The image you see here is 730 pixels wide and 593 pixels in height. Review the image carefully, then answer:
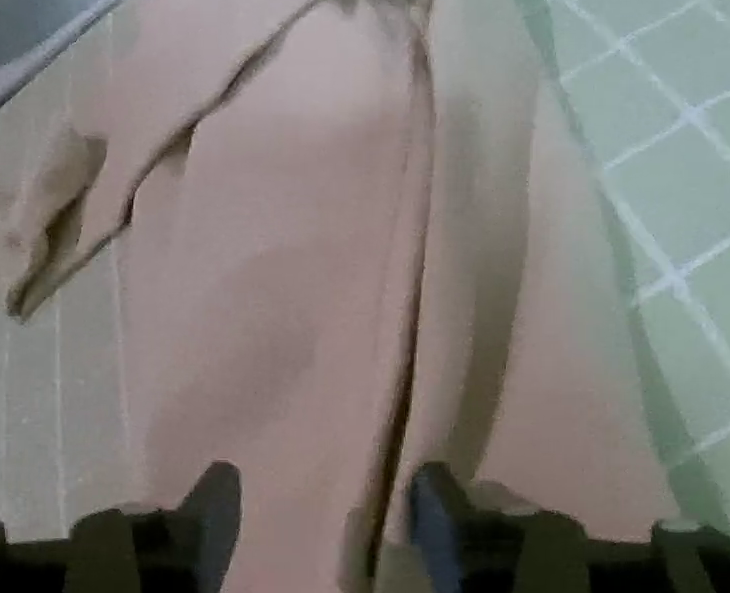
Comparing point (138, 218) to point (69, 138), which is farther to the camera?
point (69, 138)

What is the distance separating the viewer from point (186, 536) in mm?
95

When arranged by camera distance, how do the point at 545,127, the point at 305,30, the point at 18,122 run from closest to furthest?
the point at 545,127, the point at 305,30, the point at 18,122

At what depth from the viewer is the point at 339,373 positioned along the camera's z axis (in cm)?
22.1

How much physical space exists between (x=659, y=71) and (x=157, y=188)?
216 mm

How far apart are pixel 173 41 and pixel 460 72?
0.202 metres

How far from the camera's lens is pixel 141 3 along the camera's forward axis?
460 millimetres

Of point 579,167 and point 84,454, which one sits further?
point 84,454

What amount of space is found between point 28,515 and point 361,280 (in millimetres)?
160

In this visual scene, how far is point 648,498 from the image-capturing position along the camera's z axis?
151mm

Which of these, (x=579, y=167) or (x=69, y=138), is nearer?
(x=579, y=167)

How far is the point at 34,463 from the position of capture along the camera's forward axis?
27.7cm

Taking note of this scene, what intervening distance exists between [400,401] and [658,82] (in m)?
0.133

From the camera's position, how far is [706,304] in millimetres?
180

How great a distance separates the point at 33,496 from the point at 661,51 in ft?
0.934

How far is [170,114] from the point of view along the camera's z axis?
0.348 m

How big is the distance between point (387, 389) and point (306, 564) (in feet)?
0.173

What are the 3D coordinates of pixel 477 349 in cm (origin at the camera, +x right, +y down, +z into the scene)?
(3.0, 1.4, 19.7)

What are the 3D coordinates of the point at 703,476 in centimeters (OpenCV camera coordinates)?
(7.9, 4.2, 15.9)

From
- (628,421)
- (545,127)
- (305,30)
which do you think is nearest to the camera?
(628,421)

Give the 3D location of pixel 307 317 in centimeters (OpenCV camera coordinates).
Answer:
(-1.8, 0.7, 23.7)

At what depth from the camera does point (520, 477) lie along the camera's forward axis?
0.167 meters

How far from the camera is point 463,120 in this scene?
0.238 metres
